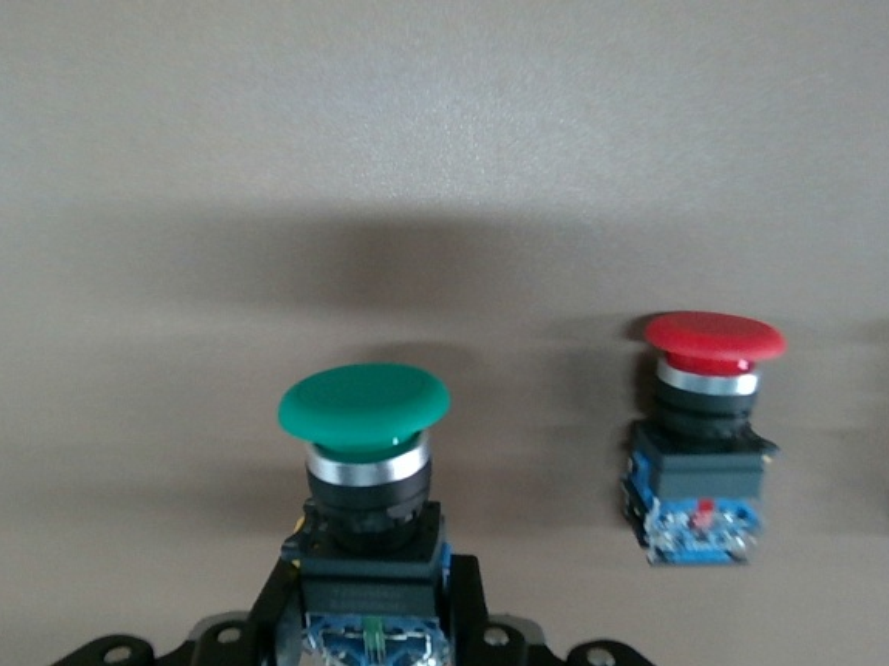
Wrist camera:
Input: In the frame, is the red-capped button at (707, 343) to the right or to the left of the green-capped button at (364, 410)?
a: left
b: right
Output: b
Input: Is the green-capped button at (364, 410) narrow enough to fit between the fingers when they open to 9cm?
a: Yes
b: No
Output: a
